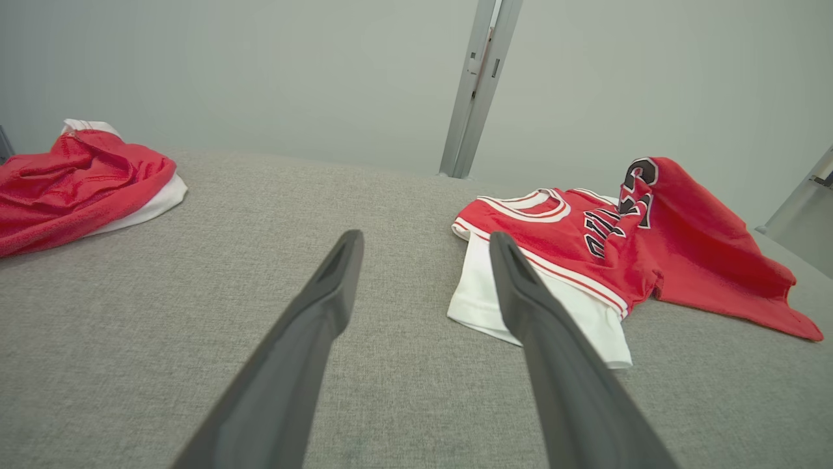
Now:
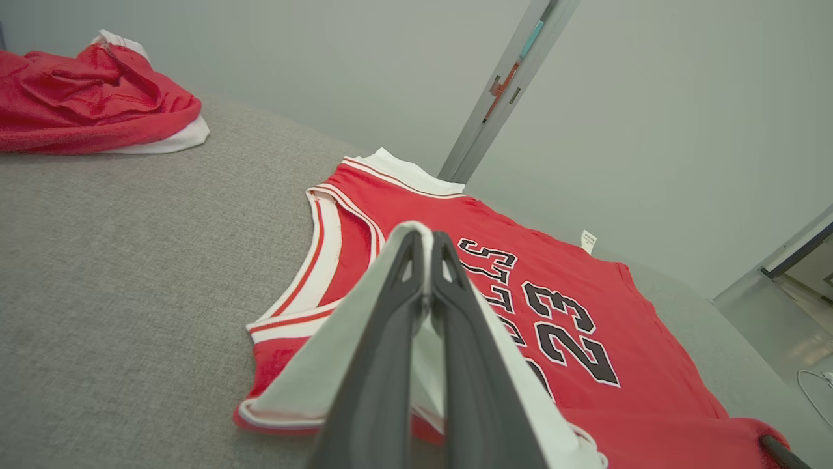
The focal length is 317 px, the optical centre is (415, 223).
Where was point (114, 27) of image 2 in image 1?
[101, 109]
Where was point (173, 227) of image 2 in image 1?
[157, 293]
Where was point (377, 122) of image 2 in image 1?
[365, 132]
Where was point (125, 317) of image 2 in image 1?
[118, 395]
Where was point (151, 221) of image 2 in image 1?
[135, 292]
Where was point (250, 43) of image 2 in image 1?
[225, 90]
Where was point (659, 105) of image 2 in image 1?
[652, 36]
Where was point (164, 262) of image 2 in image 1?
[150, 331]
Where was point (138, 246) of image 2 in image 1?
[125, 321]
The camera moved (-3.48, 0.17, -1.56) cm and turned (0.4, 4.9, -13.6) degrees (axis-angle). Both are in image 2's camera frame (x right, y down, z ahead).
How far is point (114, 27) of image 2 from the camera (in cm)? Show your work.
In image 1: (101, 109)
Lens distortion: too large to triangulate
Depth by eye ≈ 58.9 cm
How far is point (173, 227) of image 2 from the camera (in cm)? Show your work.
In image 1: (157, 293)
Lens distortion: small
With the camera's turn undone = (157, 293) rotated by (-0.4, -4.9, 13.6) degrees = (98, 230)
Shift in x = 98 - 173 = -75 px
Pixels from centre = 98 - 415 = -317 px
Depth = (focal length · move right - pixels from centre · move ahead) / shift = (317 · (-3.48) - (-317) · (-1.56)) / (-75) = (-1103.16 - 494.52) / (-75) = -1597.68 / (-75) = 21.3 cm
